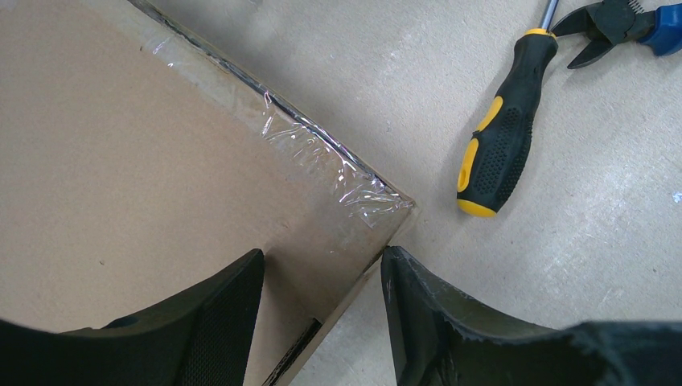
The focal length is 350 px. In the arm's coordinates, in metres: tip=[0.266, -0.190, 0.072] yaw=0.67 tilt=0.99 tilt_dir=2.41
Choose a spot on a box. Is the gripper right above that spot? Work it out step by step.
Box: at (169, 172)
Going straight down, the gripper lands at: (327, 252)
Gap right in the image ≈ -0.075 m
Gap up in the image ≈ 0.036 m
Image right, in the arm's axes = (cos(yaw), sin(yaw)) = (cos(0.67), sin(0.67)) = (0.784, 0.621)
Image up, in the arm's axes = (-sin(yaw), cos(yaw)) = (-0.621, 0.784)
Move = gap right × image right + gap up × image up = -0.075 × (0.784, 0.621) + 0.036 × (-0.621, 0.784) = (-0.081, -0.018) m
Goal = tip + move = (0.266, -0.190) + (-0.081, -0.018) = (0.185, -0.208) m
Length of the move = √((-0.081)² + (-0.018)²) = 0.083 m
Lined up (within 0.02 m)? 0.083 ≥ 0.02, so no
